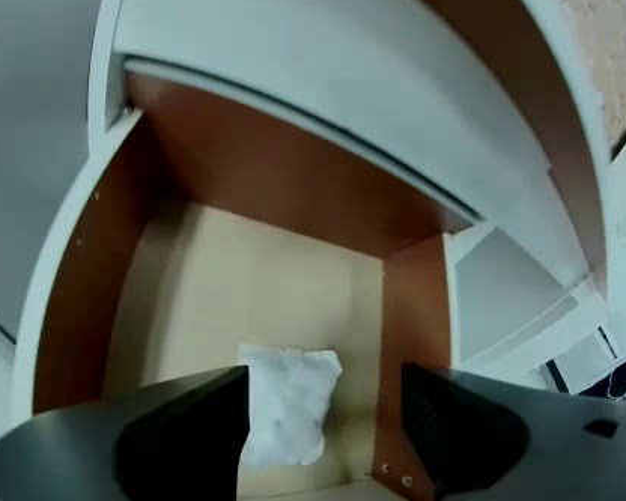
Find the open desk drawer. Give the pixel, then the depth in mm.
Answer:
(223, 282), 214 mm

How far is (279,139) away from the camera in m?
0.152

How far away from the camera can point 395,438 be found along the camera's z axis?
189 millimetres

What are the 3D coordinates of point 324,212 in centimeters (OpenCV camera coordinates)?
(1.1, -3.8, 22.4)

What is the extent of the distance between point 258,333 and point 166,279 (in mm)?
100

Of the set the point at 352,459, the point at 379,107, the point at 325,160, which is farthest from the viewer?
the point at 352,459

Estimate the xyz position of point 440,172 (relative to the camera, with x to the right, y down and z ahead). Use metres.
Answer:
(0.094, -0.060, 0.151)

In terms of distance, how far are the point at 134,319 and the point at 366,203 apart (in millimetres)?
233

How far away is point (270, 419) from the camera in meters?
0.173

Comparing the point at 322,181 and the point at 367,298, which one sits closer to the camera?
the point at 322,181

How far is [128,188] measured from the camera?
0.156 m

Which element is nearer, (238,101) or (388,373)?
(238,101)

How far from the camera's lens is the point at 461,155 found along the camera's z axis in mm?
136

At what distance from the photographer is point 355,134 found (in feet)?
0.458

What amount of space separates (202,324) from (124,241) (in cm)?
10.0

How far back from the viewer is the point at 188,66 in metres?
0.107

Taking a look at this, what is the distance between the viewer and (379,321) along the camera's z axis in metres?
0.265

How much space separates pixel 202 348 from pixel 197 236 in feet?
0.354
